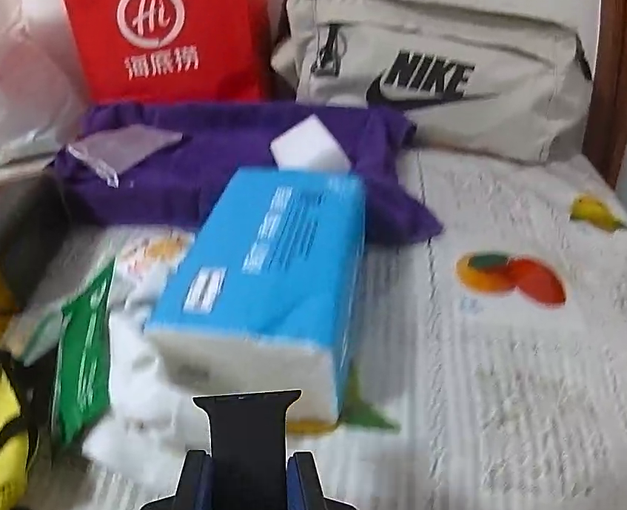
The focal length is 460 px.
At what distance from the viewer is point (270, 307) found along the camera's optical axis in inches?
7.77

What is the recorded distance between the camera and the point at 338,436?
20.5 centimetres

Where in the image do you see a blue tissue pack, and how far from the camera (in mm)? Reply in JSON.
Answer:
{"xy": [277, 282], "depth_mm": 208}

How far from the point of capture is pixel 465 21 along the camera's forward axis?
436mm

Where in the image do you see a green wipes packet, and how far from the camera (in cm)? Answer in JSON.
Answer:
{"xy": [85, 356], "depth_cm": 20.7}

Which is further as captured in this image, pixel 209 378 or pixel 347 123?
pixel 347 123

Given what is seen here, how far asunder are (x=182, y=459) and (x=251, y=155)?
1.108 ft

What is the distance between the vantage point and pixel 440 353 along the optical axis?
9.77 inches

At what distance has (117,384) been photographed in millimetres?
176

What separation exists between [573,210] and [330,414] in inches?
12.96

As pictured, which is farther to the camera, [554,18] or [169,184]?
[554,18]

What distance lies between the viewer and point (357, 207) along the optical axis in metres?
0.270

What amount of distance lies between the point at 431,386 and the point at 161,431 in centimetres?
14.0

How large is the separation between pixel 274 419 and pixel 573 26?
0.544 meters

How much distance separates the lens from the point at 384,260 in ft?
1.036

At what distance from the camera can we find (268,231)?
0.241 meters

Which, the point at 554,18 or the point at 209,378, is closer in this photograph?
the point at 209,378

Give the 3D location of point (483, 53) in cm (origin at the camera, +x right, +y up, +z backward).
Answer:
(18.5, 22.1, -43.3)

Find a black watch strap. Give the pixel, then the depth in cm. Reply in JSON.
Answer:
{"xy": [252, 475], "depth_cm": 10.2}

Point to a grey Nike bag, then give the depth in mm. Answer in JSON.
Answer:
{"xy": [433, 75], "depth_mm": 445}

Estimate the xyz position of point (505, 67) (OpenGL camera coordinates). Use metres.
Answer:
(0.208, 0.207, -0.432)
